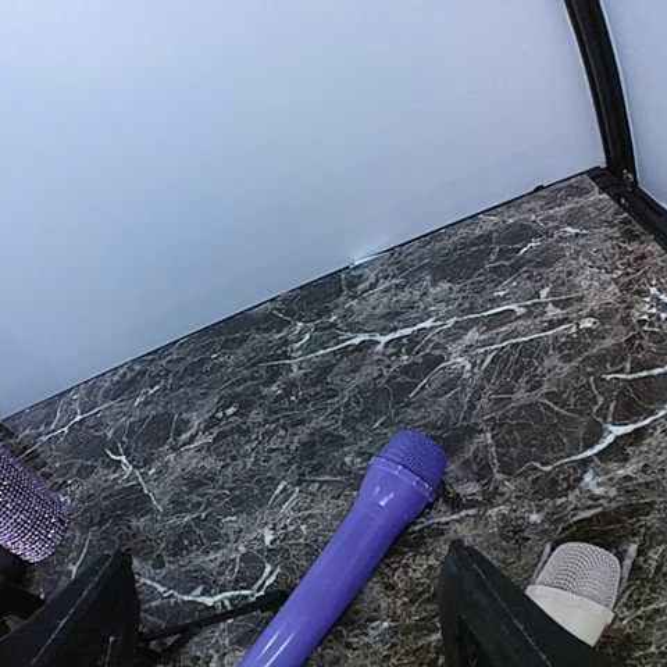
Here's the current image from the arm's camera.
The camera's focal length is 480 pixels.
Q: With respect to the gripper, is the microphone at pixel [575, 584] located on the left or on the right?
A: right
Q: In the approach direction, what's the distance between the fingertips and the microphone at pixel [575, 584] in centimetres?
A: 4.5 cm
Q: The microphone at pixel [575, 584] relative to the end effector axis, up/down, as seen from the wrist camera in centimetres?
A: 9.4 cm down
